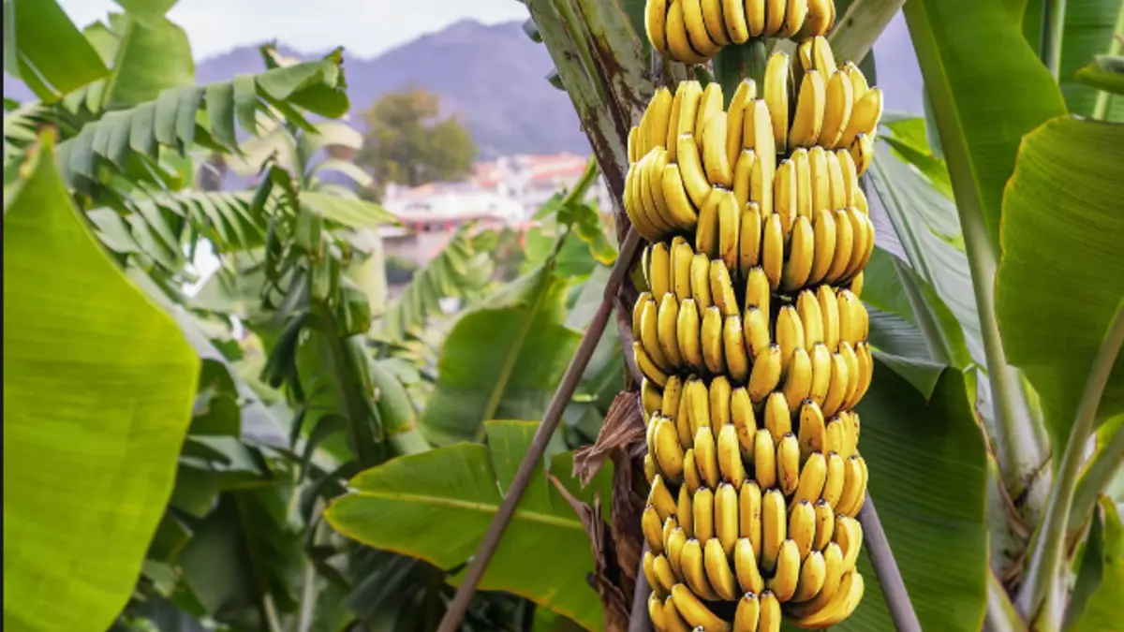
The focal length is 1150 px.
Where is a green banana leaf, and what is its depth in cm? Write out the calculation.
Location: (926, 496)
Endpoints: (915, 361), (935, 628)
Size in the image = √((935 − 915)² + (628 − 361)²) = 268 px
True size ≈ 59.2 cm
Depth = focal length × true size ÷ size in the image = 1150 × 59.2 ÷ 268 = 254.0 cm
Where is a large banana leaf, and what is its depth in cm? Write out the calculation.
Location: (502, 359)
Endpoints: (435, 442), (563, 283)
Size in the image = √((563 − 435)² + (442 − 283)²) = 204 px
True size ≈ 65.9 cm
Depth = focal length × true size ÷ size in the image = 1150 × 65.9 ÷ 204 = 371.5 cm
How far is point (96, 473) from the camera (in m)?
1.69
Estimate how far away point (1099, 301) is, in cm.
244.9
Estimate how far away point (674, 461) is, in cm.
188.2
